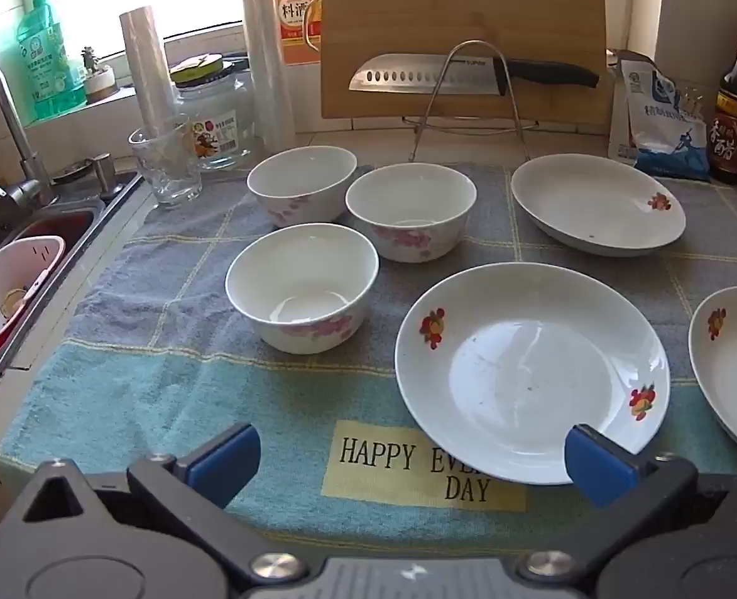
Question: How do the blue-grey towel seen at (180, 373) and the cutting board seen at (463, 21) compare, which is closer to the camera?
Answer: blue-grey towel

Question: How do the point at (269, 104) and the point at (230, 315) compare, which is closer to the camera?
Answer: point at (230, 315)

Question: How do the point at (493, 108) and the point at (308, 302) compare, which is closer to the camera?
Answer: point at (308, 302)

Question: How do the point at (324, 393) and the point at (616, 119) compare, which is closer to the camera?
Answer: point at (324, 393)

